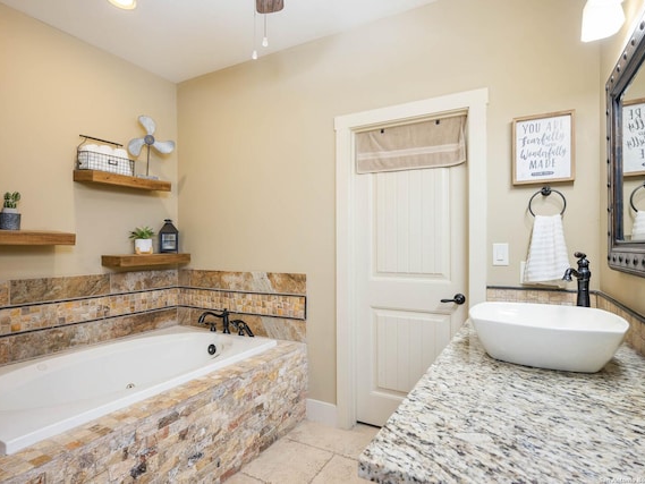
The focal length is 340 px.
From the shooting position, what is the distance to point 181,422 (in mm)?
1554

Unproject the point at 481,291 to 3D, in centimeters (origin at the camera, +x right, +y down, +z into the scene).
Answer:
(90, 28, 191)

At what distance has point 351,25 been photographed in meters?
2.30

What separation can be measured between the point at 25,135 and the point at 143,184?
0.72m

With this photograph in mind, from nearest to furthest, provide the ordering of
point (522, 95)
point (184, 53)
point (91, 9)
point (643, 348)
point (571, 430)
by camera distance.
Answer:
point (571, 430)
point (643, 348)
point (522, 95)
point (91, 9)
point (184, 53)

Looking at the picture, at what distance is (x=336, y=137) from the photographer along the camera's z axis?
7.82 feet

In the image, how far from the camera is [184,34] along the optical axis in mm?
2428

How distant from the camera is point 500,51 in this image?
1894mm

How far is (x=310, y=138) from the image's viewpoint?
2.49m

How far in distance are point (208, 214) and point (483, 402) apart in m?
2.67

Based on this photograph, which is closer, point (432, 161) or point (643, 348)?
point (643, 348)

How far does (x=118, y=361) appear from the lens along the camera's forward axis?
2335 mm

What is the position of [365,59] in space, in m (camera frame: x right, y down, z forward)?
(0.29, -1.23, 2.29)

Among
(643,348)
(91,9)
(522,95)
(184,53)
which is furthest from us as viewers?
(184,53)

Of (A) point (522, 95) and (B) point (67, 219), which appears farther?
(B) point (67, 219)

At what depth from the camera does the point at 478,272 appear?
1913 millimetres

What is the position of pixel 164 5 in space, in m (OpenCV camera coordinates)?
(-0.97, -1.46, 2.13)

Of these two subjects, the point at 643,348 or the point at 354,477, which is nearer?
the point at 643,348

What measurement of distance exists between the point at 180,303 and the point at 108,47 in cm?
210

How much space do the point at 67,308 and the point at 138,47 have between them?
1.96 metres

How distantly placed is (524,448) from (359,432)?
1.93 metres

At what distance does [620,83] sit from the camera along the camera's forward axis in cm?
125

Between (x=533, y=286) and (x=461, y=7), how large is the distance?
1.67 metres
